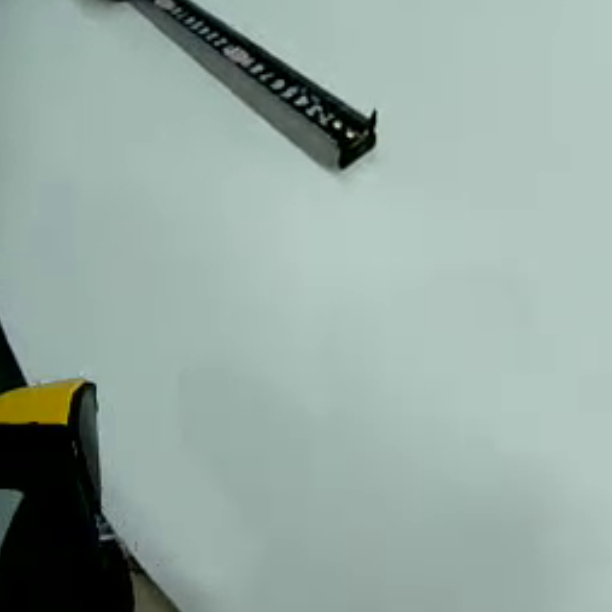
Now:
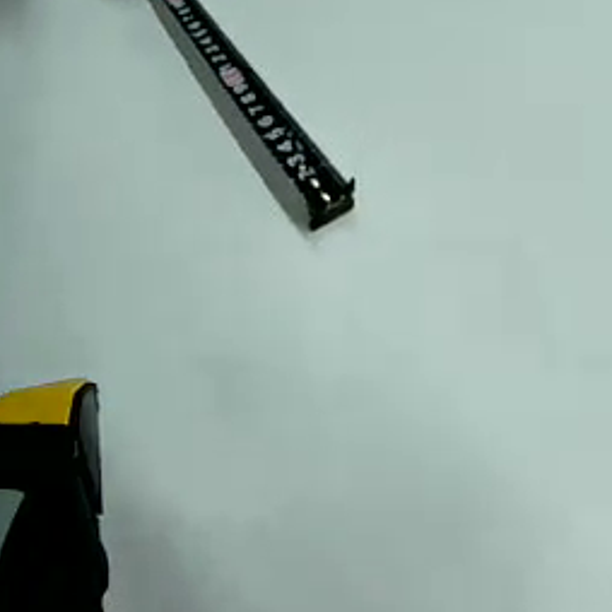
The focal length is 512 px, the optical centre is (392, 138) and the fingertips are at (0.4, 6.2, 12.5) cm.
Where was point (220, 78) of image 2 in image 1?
[226, 57]
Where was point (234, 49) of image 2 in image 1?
[234, 32]
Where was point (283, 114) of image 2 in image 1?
[293, 75]
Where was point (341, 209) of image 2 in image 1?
[365, 145]
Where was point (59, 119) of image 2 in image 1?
[65, 116]
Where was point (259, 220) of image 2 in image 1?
[282, 169]
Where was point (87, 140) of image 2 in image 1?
[99, 130]
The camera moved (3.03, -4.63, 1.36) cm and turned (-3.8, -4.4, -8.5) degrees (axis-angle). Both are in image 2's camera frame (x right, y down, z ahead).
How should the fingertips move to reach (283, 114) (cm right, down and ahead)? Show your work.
Match in image 1: (293, 75)
Lens distortion: small
Corrected for the turn = (293, 75) rotated by (3.8, 4.4, 8.5) degrees = (345, 30)
Shift in y = 30 − 114 = -84 px
Pixels from centre = 30 − 138 = -108 px
Depth = (focal length × move down − pixels from centre × move ahead) ÷ shift = (512 × (-4.63) − (-108) × 1.36) ÷ (-84) = (-2370.56 − (-146.88)) ÷ (-84) = -2223.68 ÷ (-84) = 26.5 cm
Right of the camera ≈ -5.8 cm
Down from the camera ≈ -1.3 cm
Offset = (right, down, depth) − fingertips = (-5.8, -1.3, 26.5) − (0.4, 6.2, 12.5) = (-6.2, -7.5, 14.0) cm
If I closed now, would that point be between the fingertips? no
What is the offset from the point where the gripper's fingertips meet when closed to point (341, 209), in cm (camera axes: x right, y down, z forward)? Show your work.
Match in image 1: (365, 145)
Lens distortion: small
Corrected for the turn = (365, 145) rotated by (3.8, 4.4, 8.5) degrees = (406, 110)
Shift in y = 110 − 209 = -99 px
Pixels from centre = 110 − 138 = -28 px
Depth = (focal length × move down − pixels from centre × move ahead) ÷ shift = (512 × (-4.63) − (-28) × 1.36) ÷ (-99) = (-2370.56 − (-38.08)) ÷ (-99) = -2332.48 ÷ (-99) = 23.6 cm
Right of the camera = (x − centre x) × depth ÷ focal length = (341 − 392) × 23.6 ÷ 512 = -2.4 cm
Down from the camera = (y − centre y) × depth ÷ focal length = (209 − 138) × 23.6 ÷ 512 = 3.3 cm
Offset = (right, down, depth) − fingertips = (-2.4, 3.3, 23.6) − (0.4, 6.2, 12.5) = (-2.8, -2.9, 11.1) cm
If I closed now, would that point be between the fingertips? no
